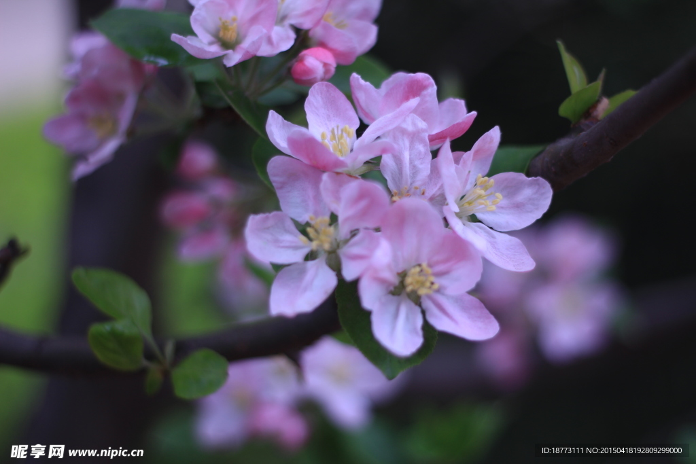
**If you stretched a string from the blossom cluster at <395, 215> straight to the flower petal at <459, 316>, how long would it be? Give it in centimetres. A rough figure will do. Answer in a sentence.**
The distance from the blossom cluster at <395, 215> to the flower petal at <459, 316> is 3 centimetres.

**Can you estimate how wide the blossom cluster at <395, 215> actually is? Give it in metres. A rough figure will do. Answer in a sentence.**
The span of the blossom cluster at <395, 215> from edge to edge is 0.07 metres.

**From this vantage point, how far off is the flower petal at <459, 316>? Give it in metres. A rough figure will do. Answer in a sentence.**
In camera coordinates, the flower petal at <459, 316> has a depth of 0.18 metres.

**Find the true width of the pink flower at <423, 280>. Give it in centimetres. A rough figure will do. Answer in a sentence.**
The width of the pink flower at <423, 280> is 3 centimetres.

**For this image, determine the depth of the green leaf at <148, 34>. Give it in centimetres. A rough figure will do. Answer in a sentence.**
The estimated depth of the green leaf at <148, 34> from the camera is 21 centimetres.

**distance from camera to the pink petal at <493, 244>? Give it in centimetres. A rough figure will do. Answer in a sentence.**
Seen from the camera, the pink petal at <493, 244> lies at a depth of 18 centimetres.

